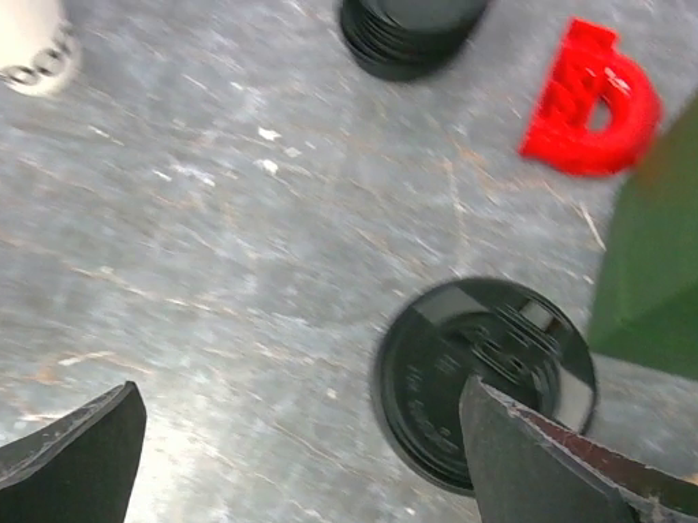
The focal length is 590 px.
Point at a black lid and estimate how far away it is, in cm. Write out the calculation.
Position in the image: (481, 327)
Endpoints: (384, 429), (570, 324)
Span in the image = √((570 − 384)² + (429 − 324)²) = 214 px
Real span ≈ 8.3 cm
Depth = focal length × real span / span in the image = 590 × 8.3 / 214 = 22.9 cm
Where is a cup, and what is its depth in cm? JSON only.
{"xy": [14, 33], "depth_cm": 37.2}
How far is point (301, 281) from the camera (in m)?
0.372
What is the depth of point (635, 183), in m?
0.331
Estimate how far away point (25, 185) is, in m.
0.410
